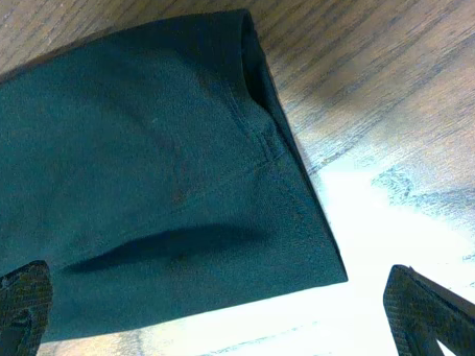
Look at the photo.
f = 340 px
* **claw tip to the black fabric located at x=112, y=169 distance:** 87 mm
